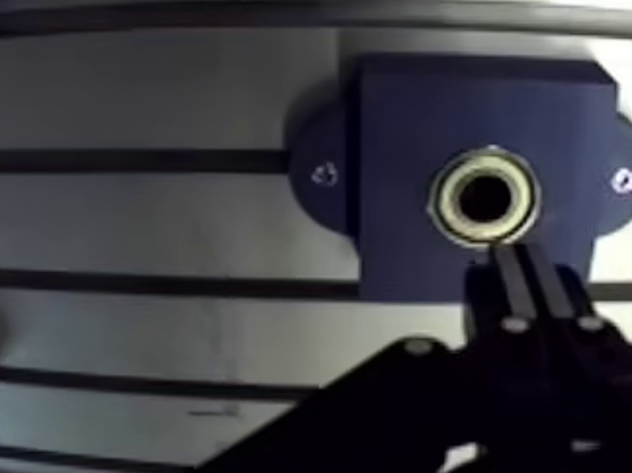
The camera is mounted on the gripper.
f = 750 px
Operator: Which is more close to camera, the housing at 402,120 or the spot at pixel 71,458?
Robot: The housing at 402,120 is closer to the camera.
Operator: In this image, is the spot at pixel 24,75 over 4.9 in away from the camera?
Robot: yep
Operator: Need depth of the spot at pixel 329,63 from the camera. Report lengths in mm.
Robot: Around 228 mm.
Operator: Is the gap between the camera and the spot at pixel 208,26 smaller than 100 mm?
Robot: nope
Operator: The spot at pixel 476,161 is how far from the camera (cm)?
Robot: 21.2 cm, roughly.
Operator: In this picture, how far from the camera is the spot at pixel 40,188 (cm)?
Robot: Approximately 25.8 cm.
